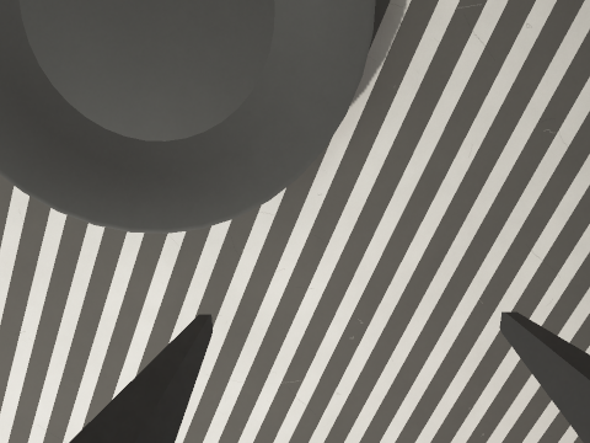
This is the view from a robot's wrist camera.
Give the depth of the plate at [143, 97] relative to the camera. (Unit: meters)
0.22 m
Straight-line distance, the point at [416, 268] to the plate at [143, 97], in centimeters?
20 cm
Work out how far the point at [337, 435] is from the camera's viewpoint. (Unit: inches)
11 in
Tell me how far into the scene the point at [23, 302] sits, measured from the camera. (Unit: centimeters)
26 cm
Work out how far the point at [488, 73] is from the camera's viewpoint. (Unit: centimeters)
22 cm
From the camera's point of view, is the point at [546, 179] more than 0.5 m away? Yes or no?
No
